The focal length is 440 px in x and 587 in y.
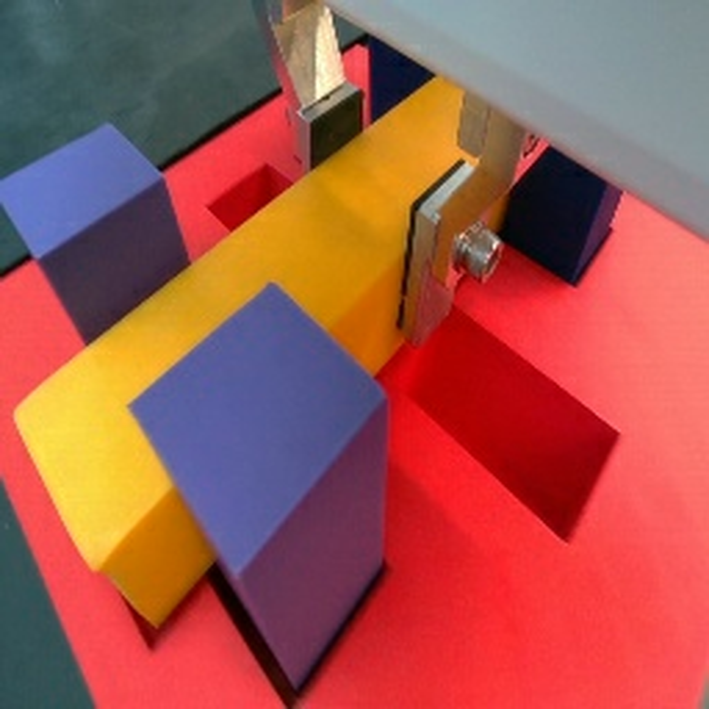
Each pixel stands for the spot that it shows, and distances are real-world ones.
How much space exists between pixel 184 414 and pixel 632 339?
0.142 metres

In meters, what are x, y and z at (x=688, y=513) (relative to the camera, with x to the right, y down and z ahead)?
(0.090, 0.031, 0.114)

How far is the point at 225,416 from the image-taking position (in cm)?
6.7

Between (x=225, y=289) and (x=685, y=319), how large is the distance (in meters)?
0.150

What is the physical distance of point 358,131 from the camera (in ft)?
0.458

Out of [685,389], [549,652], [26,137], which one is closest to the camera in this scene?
[549,652]

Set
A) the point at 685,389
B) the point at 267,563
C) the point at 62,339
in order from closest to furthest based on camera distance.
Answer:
the point at 267,563
the point at 685,389
the point at 62,339

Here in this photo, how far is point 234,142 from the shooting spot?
0.694 feet

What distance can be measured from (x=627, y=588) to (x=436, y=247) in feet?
0.257

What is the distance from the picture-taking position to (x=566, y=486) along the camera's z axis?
0.149 meters

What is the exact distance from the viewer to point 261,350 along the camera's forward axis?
7.3 centimetres

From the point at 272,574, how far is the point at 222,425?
18 mm

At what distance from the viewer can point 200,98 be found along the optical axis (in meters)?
0.307

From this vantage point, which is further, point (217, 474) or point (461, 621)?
point (461, 621)

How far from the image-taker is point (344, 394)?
0.068 meters

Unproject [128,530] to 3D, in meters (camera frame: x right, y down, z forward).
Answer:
(-0.040, 0.024, 0.079)

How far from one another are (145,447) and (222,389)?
0.096ft

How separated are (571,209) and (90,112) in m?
0.281

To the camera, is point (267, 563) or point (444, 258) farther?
point (444, 258)

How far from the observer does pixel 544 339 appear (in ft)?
0.473

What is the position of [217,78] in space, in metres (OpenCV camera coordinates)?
(-0.094, -0.152, 0.313)

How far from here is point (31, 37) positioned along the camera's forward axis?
0.845ft

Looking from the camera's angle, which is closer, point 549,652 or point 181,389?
point 181,389
